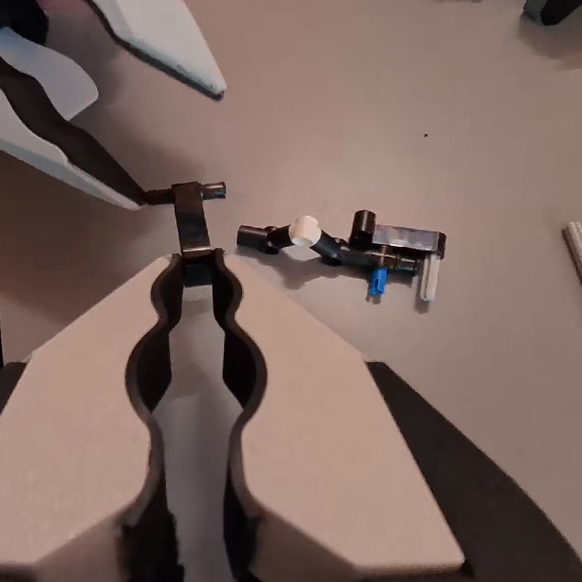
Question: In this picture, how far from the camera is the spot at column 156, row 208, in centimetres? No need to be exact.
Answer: I'd estimate 21cm.

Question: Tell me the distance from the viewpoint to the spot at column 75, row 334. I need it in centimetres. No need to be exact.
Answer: Roughly 9cm.

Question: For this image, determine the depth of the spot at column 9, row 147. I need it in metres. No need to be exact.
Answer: I'd say 0.15m.

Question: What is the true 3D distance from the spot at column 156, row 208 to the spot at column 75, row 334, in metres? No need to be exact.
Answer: The distance is about 0.12m.

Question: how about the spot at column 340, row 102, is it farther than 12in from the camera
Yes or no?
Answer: No

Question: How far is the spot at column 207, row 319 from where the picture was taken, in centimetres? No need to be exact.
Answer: Around 19cm.

